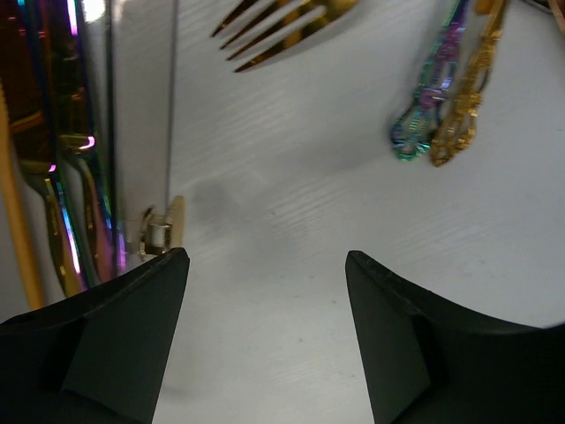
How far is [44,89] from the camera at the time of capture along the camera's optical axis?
156mm

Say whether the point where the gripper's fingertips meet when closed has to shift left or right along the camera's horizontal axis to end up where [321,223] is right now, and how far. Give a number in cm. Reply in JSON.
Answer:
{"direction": "right", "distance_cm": 3.0}

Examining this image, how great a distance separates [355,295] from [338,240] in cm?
7.0

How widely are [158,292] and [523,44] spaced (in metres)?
0.189

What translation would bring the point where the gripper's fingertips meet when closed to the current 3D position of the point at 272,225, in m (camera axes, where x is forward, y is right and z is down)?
(0.048, 0.002, -0.012)

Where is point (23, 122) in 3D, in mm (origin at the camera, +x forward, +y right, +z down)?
(162, -122, -45)

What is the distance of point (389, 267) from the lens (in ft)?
0.694

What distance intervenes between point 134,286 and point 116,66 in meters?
0.114

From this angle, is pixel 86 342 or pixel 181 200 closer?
pixel 86 342

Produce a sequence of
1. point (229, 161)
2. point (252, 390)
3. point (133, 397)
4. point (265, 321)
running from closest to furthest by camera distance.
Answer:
point (133, 397) < point (229, 161) < point (265, 321) < point (252, 390)

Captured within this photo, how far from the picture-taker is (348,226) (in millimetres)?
198

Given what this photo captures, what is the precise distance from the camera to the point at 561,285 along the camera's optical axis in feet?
0.716

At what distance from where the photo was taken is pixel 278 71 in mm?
160

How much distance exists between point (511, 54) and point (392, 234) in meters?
0.104

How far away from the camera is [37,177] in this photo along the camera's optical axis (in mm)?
175

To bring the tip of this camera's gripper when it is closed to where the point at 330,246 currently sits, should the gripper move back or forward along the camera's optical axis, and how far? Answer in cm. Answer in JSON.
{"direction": "forward", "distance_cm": 5.5}

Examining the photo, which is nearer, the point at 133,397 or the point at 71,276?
the point at 133,397

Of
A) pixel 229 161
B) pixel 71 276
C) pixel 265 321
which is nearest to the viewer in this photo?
pixel 229 161

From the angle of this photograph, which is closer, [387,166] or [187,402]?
[387,166]

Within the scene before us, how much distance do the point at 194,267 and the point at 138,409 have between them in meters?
0.114

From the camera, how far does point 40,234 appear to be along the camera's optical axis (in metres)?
0.199

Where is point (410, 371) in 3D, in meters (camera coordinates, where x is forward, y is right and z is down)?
(0.079, 0.031, 0.036)

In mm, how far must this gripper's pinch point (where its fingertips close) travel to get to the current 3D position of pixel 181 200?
66

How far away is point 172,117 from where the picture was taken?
0.558ft

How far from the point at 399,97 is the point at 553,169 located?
0.315 ft

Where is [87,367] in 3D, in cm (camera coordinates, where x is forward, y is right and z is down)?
(7.3, -4.1, 3.2)

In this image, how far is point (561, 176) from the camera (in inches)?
7.27
